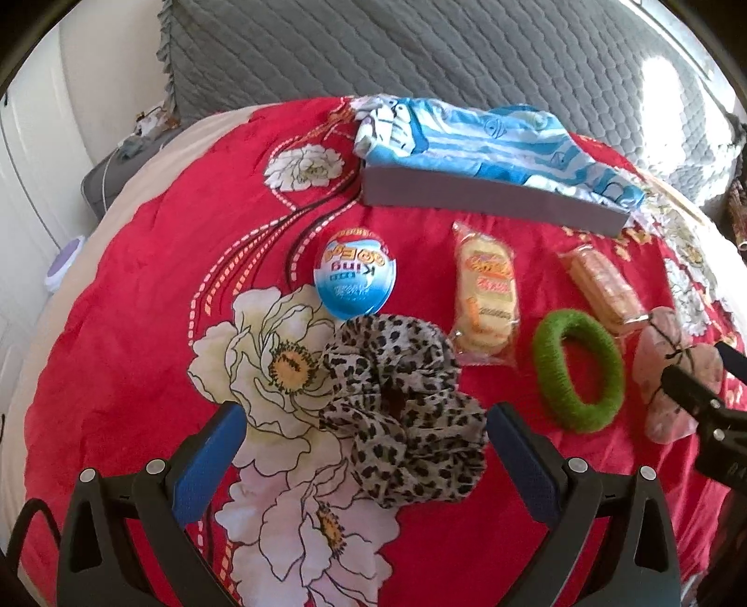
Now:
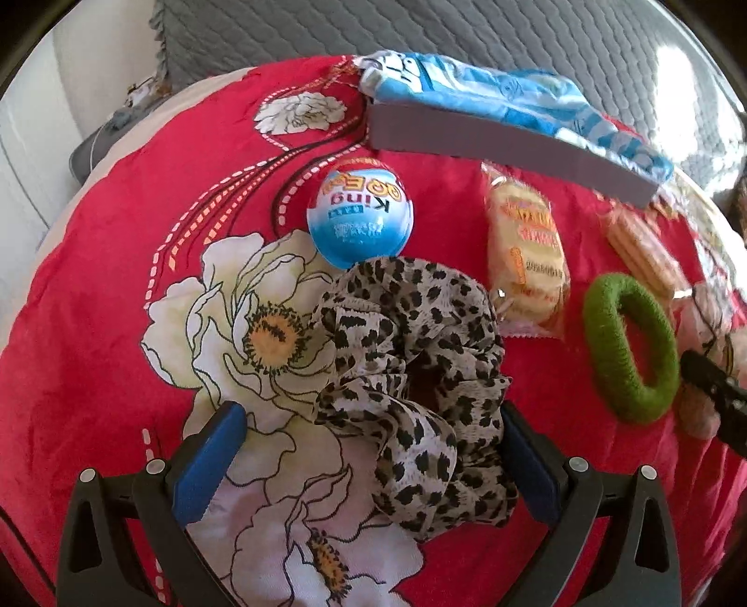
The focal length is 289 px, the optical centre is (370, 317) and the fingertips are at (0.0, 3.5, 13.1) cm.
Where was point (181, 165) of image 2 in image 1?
[202, 218]
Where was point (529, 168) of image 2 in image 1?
[502, 214]
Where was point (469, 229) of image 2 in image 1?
[442, 276]
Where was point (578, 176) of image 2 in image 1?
[549, 215]
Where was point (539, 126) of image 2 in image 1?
[510, 177]
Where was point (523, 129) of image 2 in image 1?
[494, 181]
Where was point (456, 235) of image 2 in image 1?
[431, 282]
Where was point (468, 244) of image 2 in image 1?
[440, 289]
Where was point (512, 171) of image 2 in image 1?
[486, 218]
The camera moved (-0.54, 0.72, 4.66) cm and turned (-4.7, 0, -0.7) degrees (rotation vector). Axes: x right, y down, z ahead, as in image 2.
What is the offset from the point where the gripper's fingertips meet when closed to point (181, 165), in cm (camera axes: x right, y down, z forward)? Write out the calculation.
Match in image 1: (202, 218)
Lens distortion: too large to triangulate
Depth by eye ≈ 16.2 cm
Right of the camera ≈ -14.4 cm
Down from the camera ≈ -11.5 cm
From the fingertips = (right, down, depth) − fingertips = (-14.4, -11.5, 16.2) − (0.0, 3.5, 13.1) = (-14.4, -15.0, 3.1) cm
Would closing now pinch that exact spot? no
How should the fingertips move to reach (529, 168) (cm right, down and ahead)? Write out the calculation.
Match in image 1: (502, 214)
Lens distortion: too large to triangulate
Depth by eye ≈ 17.3 cm
Right of the camera ≈ 12.1 cm
Down from the camera ≈ -11.3 cm
From the fingertips = (right, down, depth) − fingertips = (12.1, -11.3, 17.3) − (0.0, 3.5, 13.1) = (12.1, -14.8, 4.2) cm
Would closing now pinch that exact spot? no
